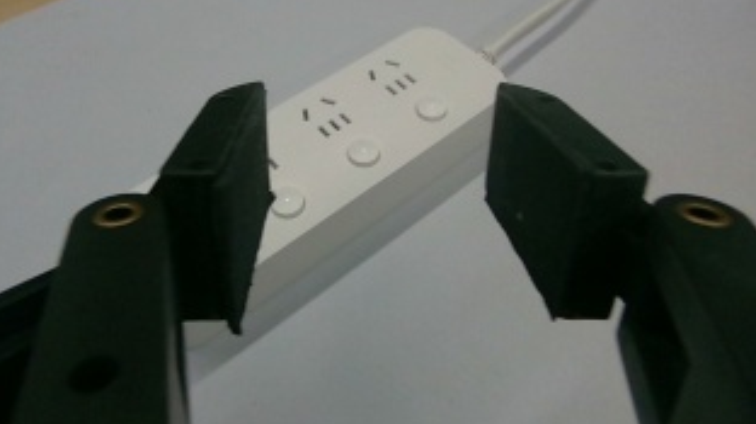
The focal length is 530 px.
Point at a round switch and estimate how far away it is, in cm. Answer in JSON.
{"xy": [289, 204], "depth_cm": 22.5}
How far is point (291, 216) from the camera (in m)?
0.223
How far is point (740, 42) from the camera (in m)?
0.323
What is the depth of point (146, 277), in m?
0.065
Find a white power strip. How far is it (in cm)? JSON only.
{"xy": [374, 132], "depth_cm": 25.0}
